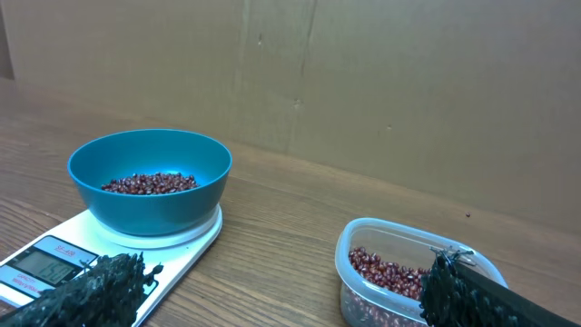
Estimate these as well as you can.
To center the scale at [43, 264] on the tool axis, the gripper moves 23.5 cm to the left and 13.4 cm down.
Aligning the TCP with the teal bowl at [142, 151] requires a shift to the left.
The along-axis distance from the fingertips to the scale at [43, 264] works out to 13.9 cm.
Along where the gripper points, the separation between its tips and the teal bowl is 29.2 cm.
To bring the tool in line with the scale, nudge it left.
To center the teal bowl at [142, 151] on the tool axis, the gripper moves 19.8 cm to the left and 7.9 cm down.
